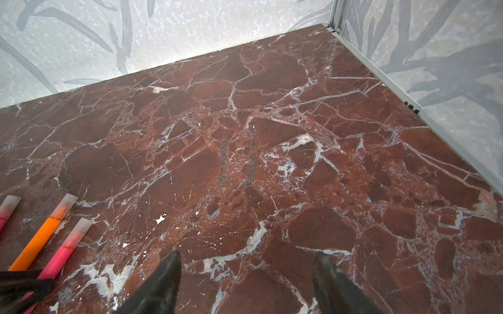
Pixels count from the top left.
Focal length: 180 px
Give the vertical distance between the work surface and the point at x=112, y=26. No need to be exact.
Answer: approx. 3 inches
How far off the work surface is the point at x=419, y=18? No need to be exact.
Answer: approx. 2 inches
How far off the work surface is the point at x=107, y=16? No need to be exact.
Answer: approx. 4 inches
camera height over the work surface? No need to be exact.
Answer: approx. 9 inches
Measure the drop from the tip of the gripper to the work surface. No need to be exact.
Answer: approx. 5 inches
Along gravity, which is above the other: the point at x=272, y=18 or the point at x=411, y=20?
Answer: the point at x=411, y=20
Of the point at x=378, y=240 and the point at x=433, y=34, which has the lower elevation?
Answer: the point at x=378, y=240
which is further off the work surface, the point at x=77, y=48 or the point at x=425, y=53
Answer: the point at x=77, y=48
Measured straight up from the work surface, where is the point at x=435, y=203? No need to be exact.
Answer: approx. 0 inches
